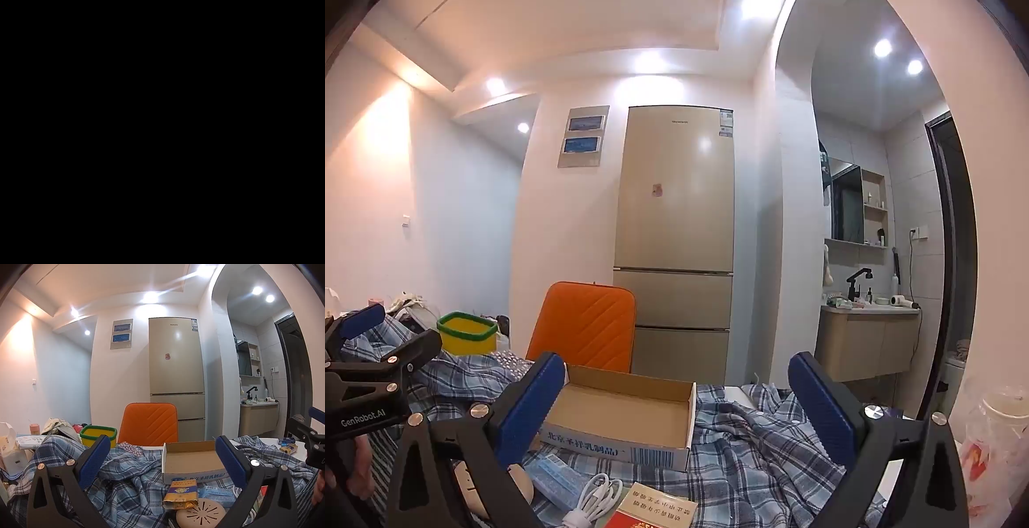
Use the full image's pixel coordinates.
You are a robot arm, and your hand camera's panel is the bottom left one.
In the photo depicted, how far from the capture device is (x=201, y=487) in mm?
228

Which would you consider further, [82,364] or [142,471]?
[82,364]

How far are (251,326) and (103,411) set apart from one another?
302.6 centimetres

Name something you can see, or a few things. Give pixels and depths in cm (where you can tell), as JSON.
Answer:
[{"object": "empty cardboard box", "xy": [191, 459], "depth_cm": 37.7}, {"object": "round beige disc", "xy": [201, 514]}, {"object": "tall fridge", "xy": [177, 377], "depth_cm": 112.9}, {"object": "blue plaid cloth", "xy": [126, 477], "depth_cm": 23.5}, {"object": "gold packet", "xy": [181, 493], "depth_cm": 16.7}]

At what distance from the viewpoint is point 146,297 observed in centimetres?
144.4

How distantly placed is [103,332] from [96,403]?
3.589 ft

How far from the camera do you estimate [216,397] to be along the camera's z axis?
1405 mm

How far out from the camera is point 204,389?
3.753 feet

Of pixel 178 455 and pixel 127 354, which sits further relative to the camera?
pixel 127 354

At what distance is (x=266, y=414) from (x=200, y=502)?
5.633 feet

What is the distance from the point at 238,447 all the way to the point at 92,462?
489 millimetres

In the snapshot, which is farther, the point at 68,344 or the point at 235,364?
the point at 68,344

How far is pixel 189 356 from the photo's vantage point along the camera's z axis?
3.706 ft

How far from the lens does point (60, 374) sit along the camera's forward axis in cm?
212.9

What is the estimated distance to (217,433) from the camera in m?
1.366

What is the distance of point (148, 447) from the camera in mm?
507

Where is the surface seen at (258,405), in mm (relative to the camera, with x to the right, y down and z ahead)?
(1213, 76, 1216)

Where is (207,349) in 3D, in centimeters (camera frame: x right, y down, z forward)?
(62.7, -69.1, 154.9)
